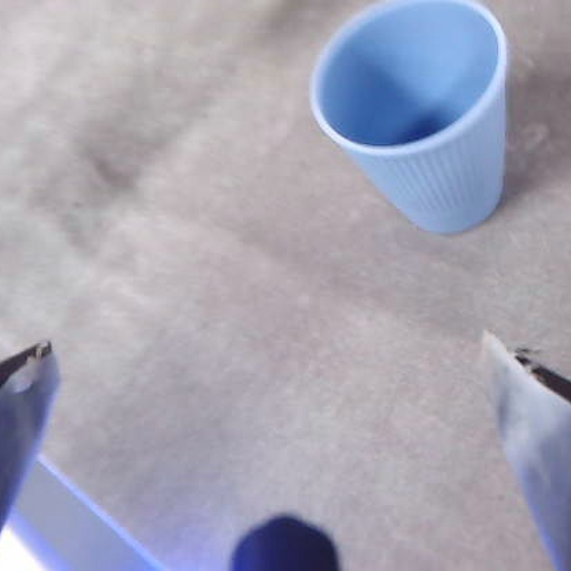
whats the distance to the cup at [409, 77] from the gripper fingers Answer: 207 mm
